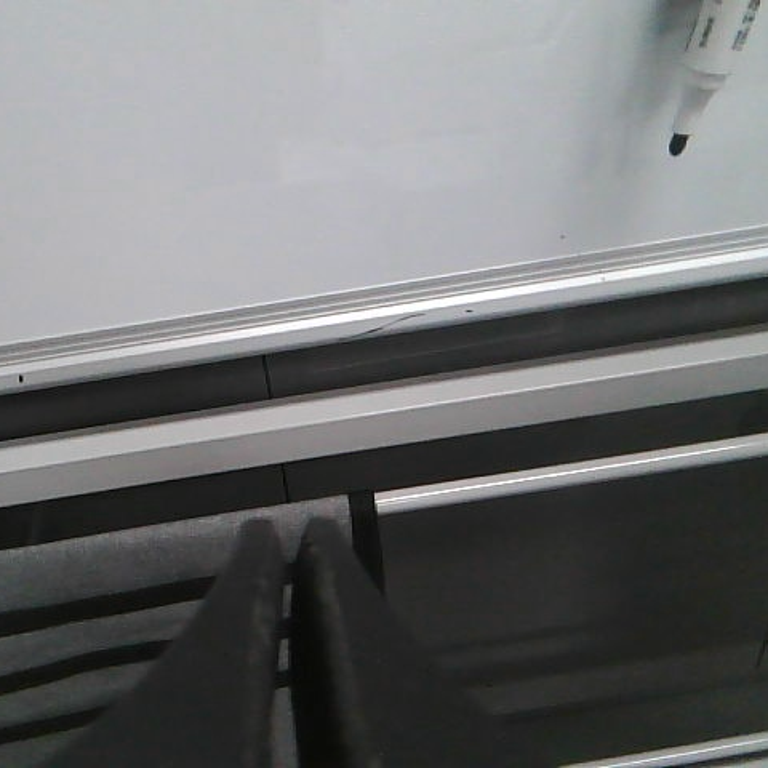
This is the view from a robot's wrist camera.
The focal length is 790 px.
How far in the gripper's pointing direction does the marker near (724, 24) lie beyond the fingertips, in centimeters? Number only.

13.6

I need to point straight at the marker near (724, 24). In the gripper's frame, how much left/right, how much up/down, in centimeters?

12.1 to the right, 7.9 up

